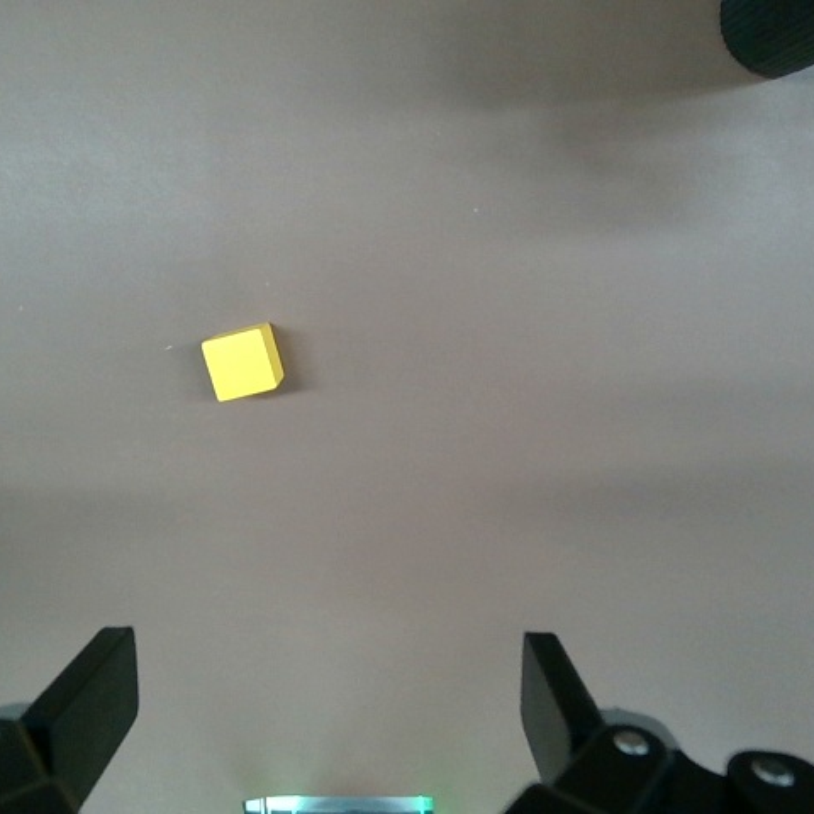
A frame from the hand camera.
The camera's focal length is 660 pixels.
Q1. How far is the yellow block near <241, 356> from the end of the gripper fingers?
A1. 37.6 cm.

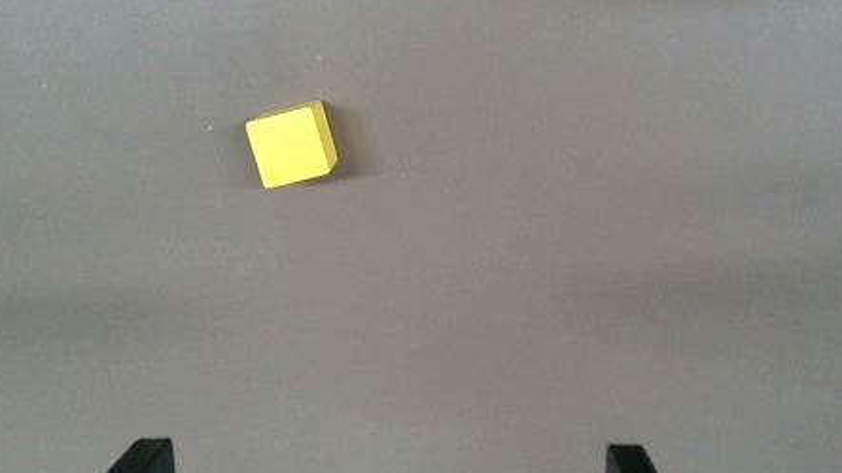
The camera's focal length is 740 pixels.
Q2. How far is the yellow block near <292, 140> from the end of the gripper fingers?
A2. 37.7 cm.

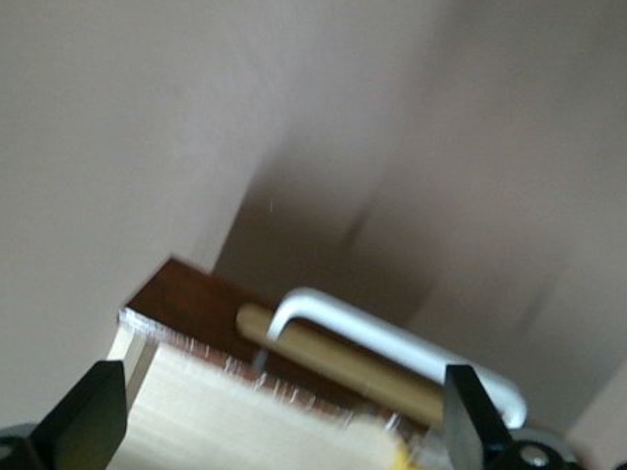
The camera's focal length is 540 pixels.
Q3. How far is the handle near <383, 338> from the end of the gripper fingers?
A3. 19.2 cm.

